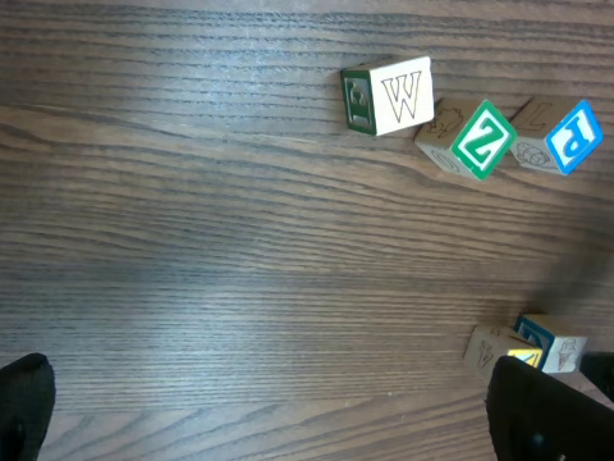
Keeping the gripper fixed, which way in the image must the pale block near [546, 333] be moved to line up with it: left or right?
left
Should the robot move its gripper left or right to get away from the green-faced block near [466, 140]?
left
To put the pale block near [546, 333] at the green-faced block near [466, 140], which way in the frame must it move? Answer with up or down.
up
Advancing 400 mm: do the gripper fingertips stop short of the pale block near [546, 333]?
no
